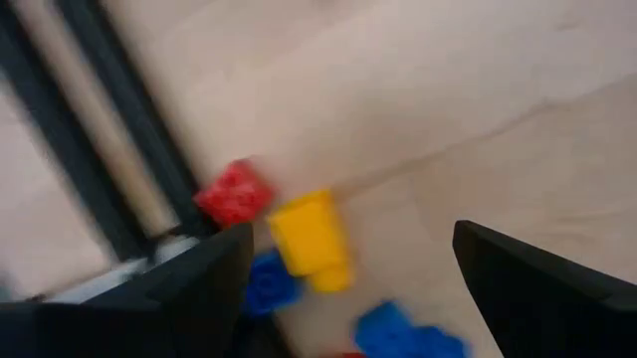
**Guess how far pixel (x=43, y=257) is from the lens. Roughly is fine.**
Approximately 241 mm

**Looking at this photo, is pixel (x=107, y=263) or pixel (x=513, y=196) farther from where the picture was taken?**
Pixel (x=107, y=263)

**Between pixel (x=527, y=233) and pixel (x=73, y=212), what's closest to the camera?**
Pixel (x=527, y=233)

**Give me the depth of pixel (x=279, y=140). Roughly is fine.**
Approximately 199 mm

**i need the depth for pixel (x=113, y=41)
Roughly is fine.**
Approximately 188 mm

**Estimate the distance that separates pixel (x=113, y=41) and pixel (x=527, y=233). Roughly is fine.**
Approximately 270 mm

